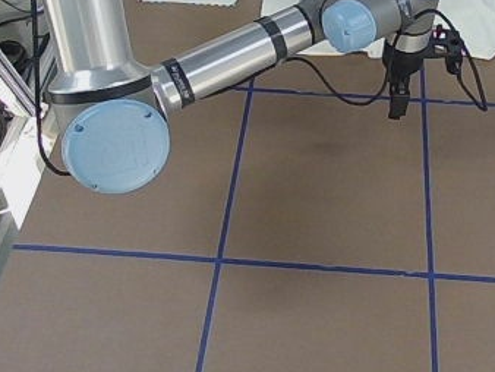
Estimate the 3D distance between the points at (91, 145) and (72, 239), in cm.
53.7
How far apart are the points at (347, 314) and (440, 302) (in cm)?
16.8
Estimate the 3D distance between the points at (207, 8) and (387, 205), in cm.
69.6
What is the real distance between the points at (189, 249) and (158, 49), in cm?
51.6
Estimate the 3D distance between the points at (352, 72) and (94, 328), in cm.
74.3
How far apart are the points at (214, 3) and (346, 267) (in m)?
0.764
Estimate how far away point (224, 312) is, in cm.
96.4
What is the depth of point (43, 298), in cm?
97.9
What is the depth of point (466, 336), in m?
0.943
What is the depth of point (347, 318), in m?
0.959
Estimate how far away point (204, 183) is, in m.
1.113
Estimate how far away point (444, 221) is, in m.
1.063
